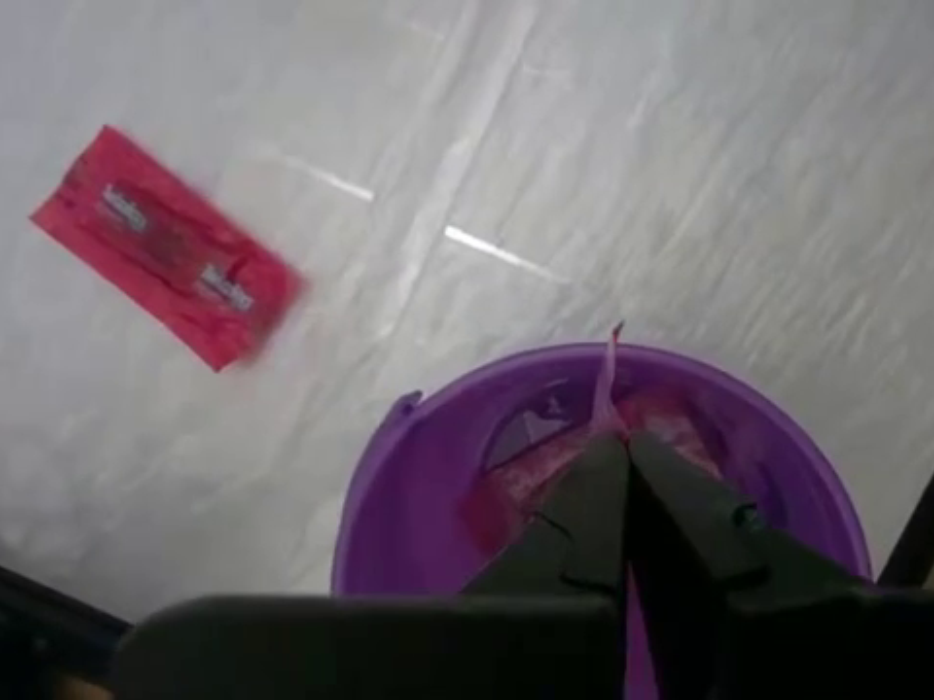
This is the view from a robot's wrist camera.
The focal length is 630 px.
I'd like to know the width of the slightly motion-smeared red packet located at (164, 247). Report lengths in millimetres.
It measures about 56 mm.
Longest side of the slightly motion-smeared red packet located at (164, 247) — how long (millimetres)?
115 mm, roughly.
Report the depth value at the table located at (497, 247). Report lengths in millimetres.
It's 281 mm away.
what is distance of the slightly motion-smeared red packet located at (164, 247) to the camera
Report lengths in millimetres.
282 mm.
